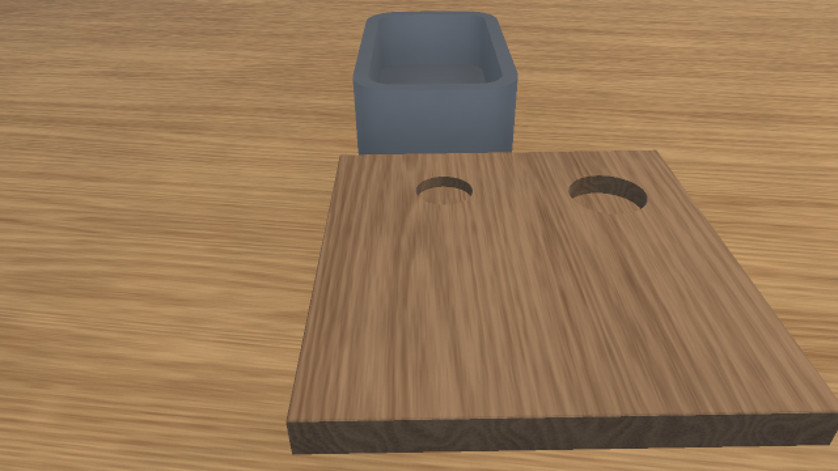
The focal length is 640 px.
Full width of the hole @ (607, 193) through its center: 1.4 inches
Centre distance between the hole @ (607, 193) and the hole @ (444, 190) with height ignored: 3.0 inches
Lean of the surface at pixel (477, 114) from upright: 0°
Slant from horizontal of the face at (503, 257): 0°
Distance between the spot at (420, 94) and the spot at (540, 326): 6.1 inches
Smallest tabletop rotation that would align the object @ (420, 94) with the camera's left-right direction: 90°
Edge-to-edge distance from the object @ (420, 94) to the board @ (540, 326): 0.6 inches
